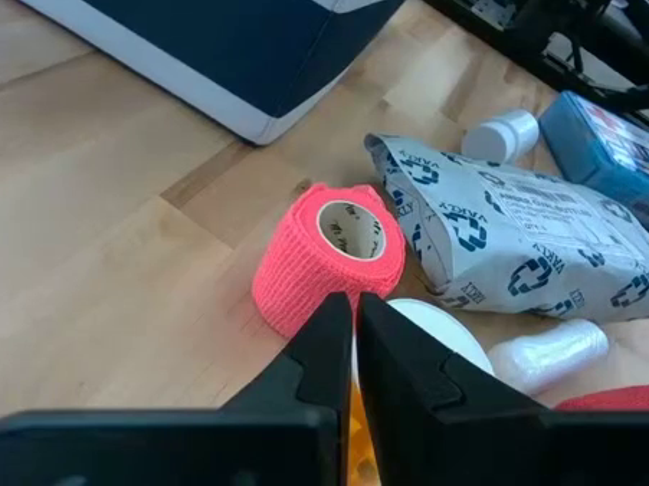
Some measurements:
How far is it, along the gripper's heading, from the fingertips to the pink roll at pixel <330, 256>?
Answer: 6 centimeters in the pointing direction.
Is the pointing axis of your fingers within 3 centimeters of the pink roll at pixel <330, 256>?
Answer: yes
